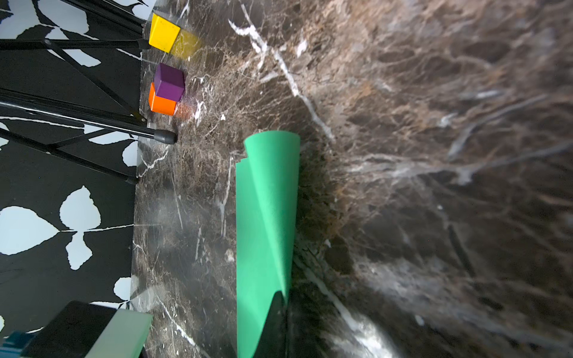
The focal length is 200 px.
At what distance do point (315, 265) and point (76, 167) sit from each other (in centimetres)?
62.5

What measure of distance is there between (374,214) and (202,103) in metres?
0.216

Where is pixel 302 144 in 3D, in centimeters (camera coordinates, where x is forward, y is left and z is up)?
(12.2, -1.2, 2.2)

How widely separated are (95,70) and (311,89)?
0.620 meters

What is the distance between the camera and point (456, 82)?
0.236 ft

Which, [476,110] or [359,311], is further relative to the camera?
[359,311]

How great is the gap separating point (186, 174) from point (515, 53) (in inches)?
10.95

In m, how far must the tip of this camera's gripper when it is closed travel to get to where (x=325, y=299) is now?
0.027

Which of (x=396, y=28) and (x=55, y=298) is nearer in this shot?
(x=396, y=28)

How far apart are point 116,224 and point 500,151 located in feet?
2.303

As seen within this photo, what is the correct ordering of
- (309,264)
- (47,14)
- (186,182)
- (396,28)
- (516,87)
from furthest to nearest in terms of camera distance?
(47,14) > (186,182) > (309,264) > (396,28) > (516,87)

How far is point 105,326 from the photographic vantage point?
0.365 feet

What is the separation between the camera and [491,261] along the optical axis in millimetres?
65

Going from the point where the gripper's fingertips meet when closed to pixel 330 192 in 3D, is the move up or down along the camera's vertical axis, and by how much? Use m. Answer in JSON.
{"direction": "up", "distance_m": 0.046}

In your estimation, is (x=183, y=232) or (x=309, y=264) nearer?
(x=309, y=264)

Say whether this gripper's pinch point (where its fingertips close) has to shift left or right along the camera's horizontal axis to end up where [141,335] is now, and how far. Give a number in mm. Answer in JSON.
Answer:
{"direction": "left", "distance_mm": 82}

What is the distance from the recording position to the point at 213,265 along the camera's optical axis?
0.200 metres

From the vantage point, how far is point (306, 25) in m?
0.123

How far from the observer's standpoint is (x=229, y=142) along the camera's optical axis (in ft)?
0.604

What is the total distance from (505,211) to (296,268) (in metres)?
0.096

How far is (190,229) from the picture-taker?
9.65 inches

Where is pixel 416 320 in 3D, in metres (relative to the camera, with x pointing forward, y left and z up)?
(0.079, -0.053, -0.050)

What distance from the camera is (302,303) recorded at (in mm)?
119

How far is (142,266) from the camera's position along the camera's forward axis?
0.426 m

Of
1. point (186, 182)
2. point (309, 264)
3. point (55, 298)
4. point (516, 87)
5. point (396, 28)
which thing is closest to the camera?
point (516, 87)

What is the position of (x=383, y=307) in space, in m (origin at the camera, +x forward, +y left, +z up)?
(0.087, -0.044, -0.050)

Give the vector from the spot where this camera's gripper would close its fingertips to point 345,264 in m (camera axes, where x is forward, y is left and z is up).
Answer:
(0.005, -0.031, 0.013)
